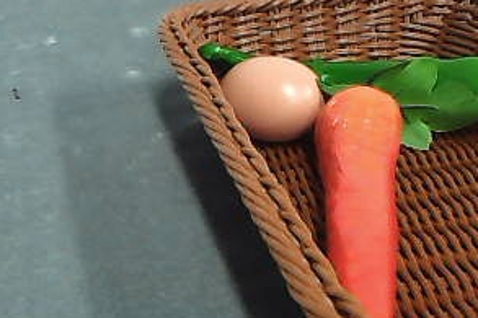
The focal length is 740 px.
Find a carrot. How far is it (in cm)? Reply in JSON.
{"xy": [359, 119], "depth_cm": 33.3}
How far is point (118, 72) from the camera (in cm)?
50.0
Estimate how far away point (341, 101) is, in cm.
34.6
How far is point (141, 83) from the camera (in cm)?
48.5
